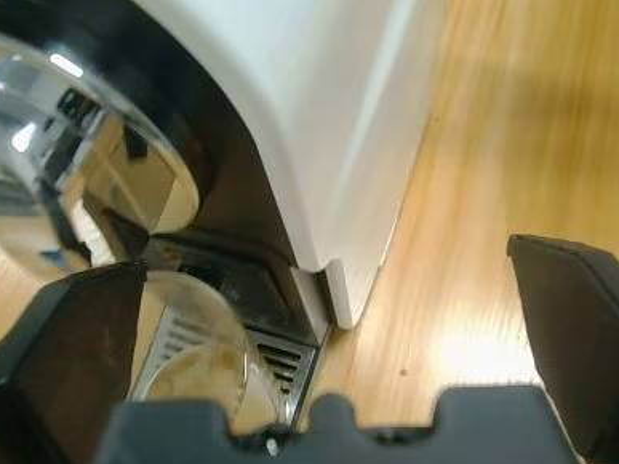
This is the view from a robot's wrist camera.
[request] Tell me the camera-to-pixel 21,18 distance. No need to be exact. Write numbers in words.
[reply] nine centimetres
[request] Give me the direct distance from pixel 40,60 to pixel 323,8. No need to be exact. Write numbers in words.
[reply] six centimetres
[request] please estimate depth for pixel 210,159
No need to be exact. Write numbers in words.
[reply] eleven centimetres
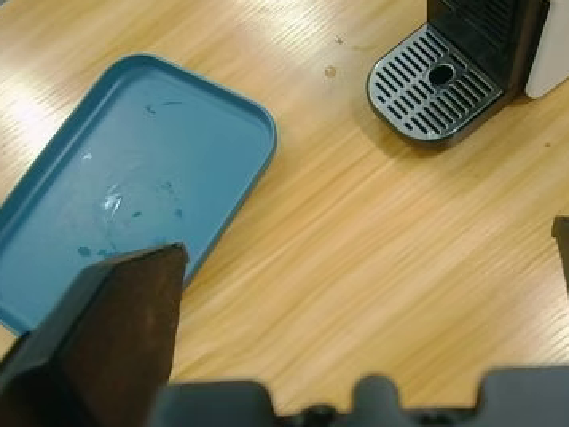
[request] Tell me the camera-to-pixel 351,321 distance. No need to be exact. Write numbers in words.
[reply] thirty-two centimetres
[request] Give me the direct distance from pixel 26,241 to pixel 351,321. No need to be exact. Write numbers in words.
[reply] twenty-seven centimetres
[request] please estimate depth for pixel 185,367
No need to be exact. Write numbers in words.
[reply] thirty-four centimetres
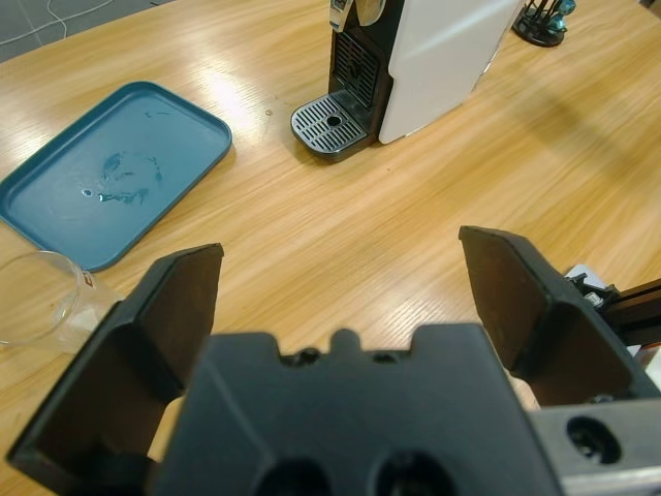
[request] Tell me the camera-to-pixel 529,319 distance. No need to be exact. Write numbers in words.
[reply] eight centimetres
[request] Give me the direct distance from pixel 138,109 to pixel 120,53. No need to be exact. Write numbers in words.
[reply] twelve centimetres
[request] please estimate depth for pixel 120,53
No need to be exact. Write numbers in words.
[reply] forty-three centimetres
